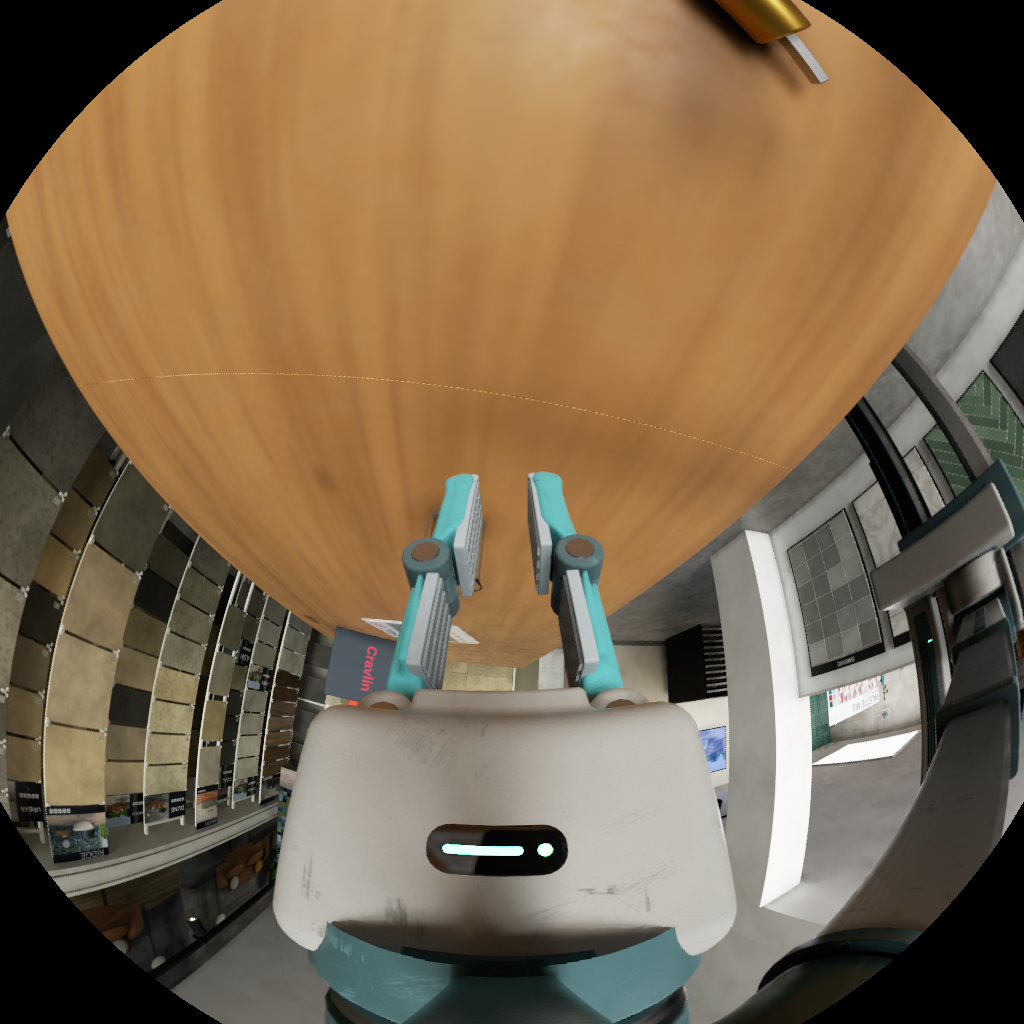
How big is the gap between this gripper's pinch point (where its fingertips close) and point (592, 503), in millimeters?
248

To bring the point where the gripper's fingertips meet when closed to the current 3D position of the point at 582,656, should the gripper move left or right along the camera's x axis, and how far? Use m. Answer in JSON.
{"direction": "right", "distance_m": 0.019}

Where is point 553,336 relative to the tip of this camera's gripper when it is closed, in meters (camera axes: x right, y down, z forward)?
(0.030, -0.117, 0.073)

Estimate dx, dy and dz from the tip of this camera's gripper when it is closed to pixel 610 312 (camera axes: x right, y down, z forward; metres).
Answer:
(0.064, -0.126, 0.054)

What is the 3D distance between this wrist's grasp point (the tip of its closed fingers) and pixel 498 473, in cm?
20.4

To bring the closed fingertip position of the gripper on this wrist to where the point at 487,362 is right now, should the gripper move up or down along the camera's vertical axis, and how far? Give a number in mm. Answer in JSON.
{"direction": "up", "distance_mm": 107}

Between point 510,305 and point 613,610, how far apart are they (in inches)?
24.71

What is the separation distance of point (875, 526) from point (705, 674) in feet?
11.061

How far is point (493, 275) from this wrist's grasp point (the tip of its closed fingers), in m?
0.147

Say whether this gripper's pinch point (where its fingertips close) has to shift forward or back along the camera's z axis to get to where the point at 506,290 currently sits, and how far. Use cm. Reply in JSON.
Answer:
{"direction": "forward", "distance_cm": 4.7}

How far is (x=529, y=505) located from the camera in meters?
0.136

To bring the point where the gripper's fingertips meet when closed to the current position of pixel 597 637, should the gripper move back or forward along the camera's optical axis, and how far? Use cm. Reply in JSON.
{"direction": "back", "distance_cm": 5.8}

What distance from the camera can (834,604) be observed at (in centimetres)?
140.8

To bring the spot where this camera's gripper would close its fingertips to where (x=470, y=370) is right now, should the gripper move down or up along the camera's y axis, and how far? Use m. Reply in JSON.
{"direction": "up", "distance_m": 0.103}

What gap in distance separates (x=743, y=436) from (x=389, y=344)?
0.297 m

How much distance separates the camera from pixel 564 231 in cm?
14.9

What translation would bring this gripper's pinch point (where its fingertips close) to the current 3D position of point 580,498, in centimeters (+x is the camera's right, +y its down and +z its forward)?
(7.4, -1.7, 22.6)

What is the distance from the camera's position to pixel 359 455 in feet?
1.060

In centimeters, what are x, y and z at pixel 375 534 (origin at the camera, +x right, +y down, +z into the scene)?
(-18.9, 3.1, 46.5)

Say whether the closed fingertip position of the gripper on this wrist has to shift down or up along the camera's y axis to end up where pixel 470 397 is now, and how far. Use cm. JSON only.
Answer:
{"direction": "up", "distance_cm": 9.0}
